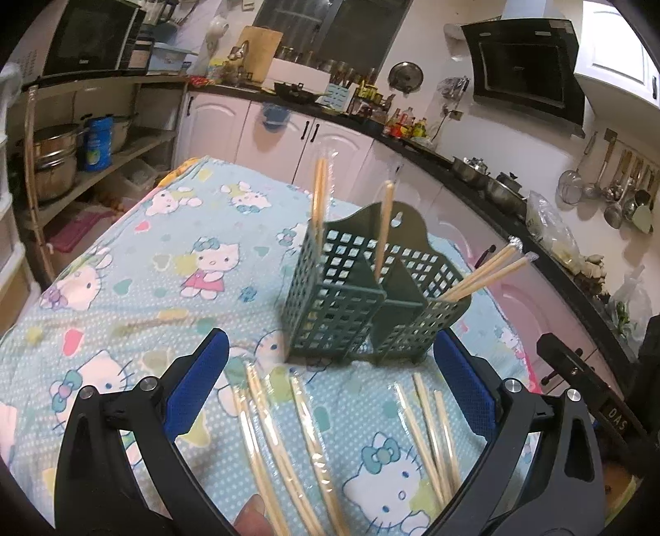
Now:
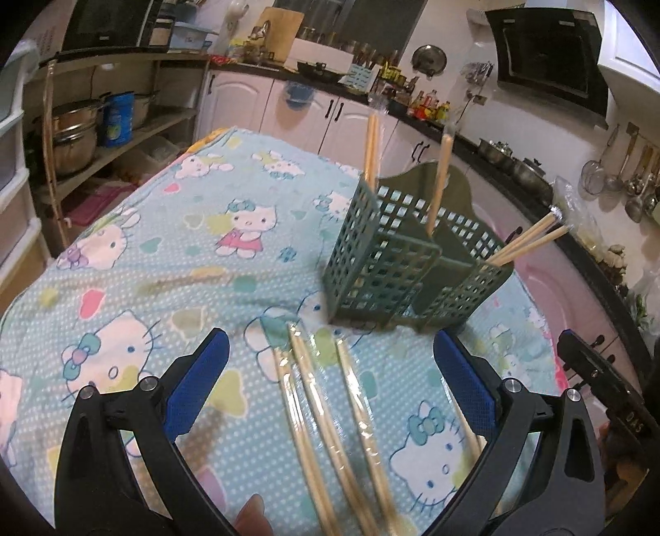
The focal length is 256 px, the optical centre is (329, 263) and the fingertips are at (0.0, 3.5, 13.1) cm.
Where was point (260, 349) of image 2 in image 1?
[220, 387]
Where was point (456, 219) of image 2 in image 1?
[412, 254]
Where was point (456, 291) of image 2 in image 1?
[411, 327]
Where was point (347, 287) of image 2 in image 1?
[297, 330]
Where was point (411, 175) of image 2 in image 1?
[360, 216]
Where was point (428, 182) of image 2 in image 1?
[377, 224]
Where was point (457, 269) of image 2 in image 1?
[408, 308]
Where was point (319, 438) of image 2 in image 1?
[274, 467]
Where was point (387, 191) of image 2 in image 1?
[337, 235]
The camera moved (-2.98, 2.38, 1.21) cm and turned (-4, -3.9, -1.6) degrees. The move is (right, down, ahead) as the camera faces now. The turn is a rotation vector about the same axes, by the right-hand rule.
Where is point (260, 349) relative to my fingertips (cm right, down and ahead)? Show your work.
Same point in image 1: (220, 387)
Lens distortion: too large to triangulate
Depth by eye ≈ 18.9 cm
Right of the camera ≈ -5.5 cm
Down from the camera ≈ 6.8 cm
From the fingertips = (right, down, depth) - fingertips = (-5.5, 6.8, 18.9) - (0.0, 3.5, 13.1) = (-5.5, 3.3, 5.8) cm
Between the fingers? no
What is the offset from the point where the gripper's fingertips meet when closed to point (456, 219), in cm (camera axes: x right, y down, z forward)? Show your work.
Same point in image 1: (412, 254)
Lens distortion: too large to triangulate
Depth by eye ≈ 26.1 cm
Right of the camera ≈ 14.4 cm
Down from the camera ≈ -5.0 cm
From the fingertips = (right, down, depth) - fingertips = (14.4, -5.0, 26.1) - (0.0, 3.5, 13.1) = (14.4, -8.5, 13.0) cm
Between the fingers? no
